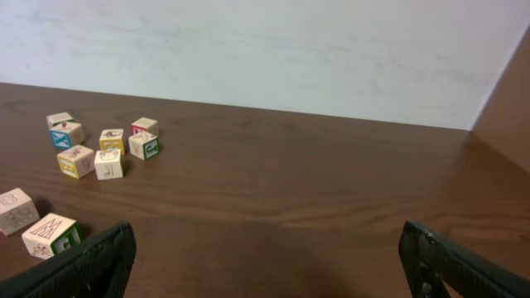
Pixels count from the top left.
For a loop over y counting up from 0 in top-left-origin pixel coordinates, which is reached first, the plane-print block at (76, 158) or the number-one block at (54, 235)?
the plane-print block
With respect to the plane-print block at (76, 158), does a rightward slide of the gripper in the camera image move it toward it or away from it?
away from it
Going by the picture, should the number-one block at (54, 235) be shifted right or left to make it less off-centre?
right
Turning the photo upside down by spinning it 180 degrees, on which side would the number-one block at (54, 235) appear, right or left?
right
